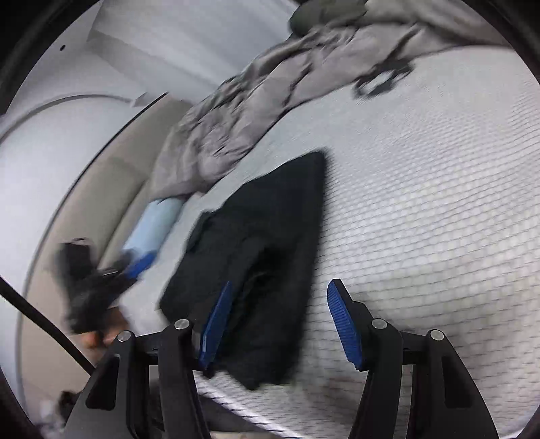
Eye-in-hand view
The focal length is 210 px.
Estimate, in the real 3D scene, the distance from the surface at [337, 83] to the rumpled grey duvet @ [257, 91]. Approx. 28.7 centimetres.
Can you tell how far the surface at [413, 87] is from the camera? Approx. 22.8 centimetres.
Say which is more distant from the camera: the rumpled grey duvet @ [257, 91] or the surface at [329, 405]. The rumpled grey duvet @ [257, 91].
